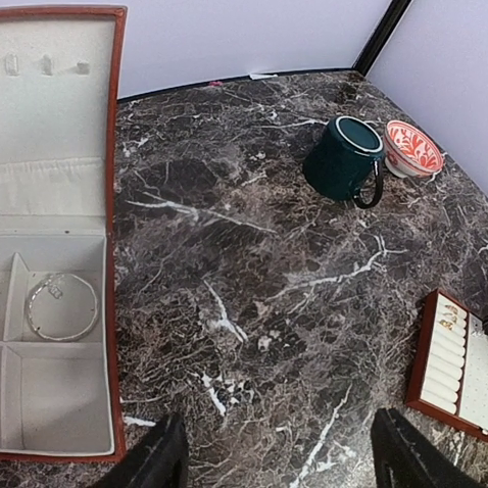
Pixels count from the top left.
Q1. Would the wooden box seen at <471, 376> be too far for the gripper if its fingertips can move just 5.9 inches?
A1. yep

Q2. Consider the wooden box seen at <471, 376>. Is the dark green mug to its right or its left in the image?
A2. left

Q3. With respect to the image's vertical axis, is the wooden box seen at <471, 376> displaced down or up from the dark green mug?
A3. down

